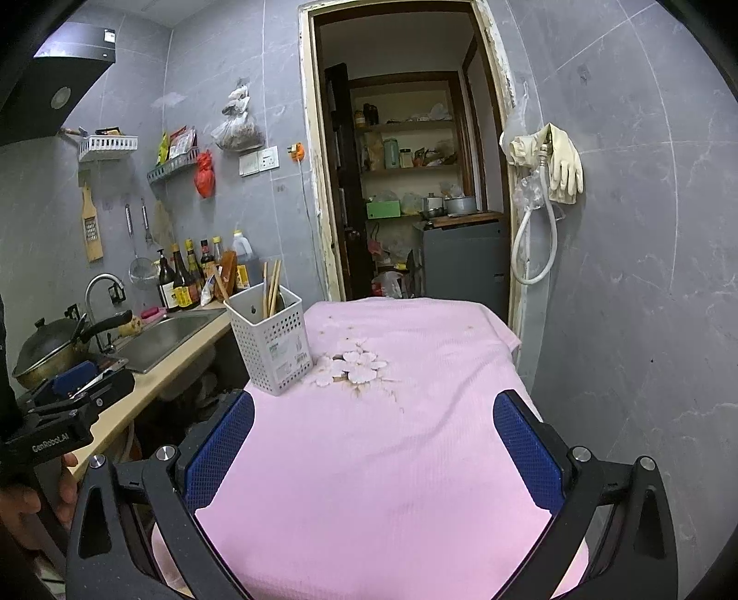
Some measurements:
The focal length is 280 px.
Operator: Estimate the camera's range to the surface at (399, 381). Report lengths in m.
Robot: ~0.462 m
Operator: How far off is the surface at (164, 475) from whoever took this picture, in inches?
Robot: ~2.1 in
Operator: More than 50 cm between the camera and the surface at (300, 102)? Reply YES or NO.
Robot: YES
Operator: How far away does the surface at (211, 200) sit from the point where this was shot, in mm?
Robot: ~994 mm
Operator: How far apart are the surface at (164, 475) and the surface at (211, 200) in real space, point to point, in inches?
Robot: ~48.6 in
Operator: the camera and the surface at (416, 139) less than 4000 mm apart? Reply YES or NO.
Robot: YES
